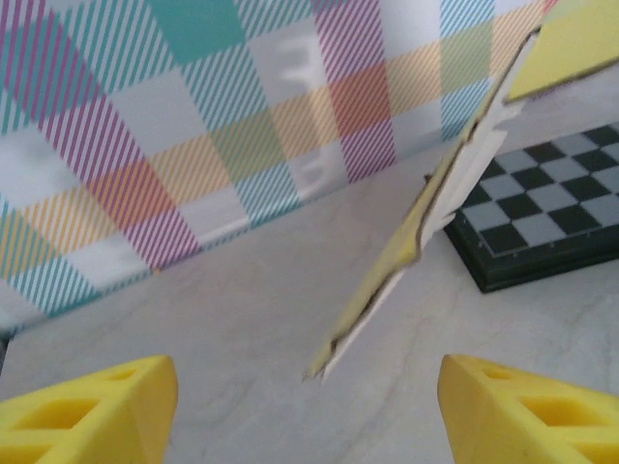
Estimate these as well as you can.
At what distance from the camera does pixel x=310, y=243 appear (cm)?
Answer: 54.6
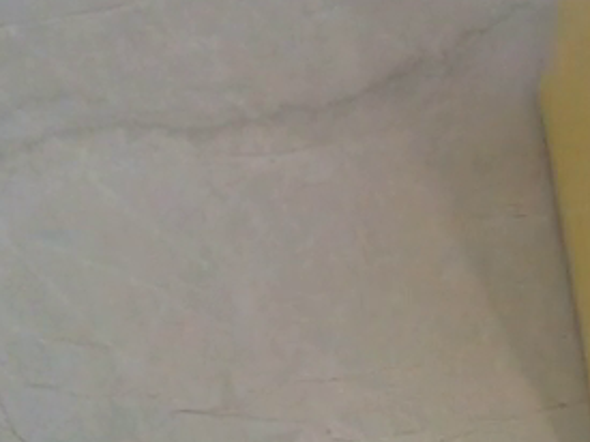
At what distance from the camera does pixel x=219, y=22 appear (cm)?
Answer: 33.5
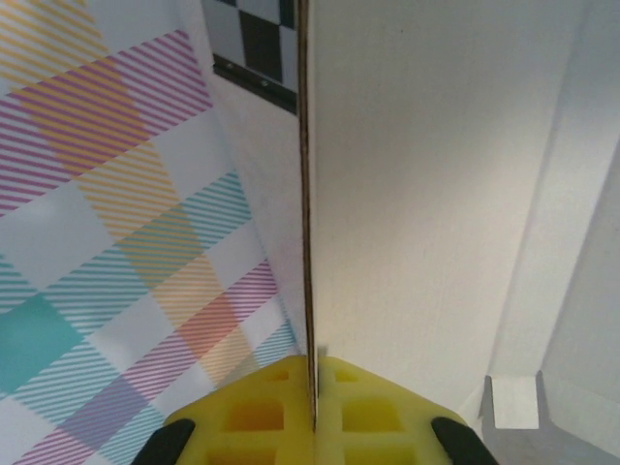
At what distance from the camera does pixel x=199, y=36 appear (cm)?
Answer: 36.6
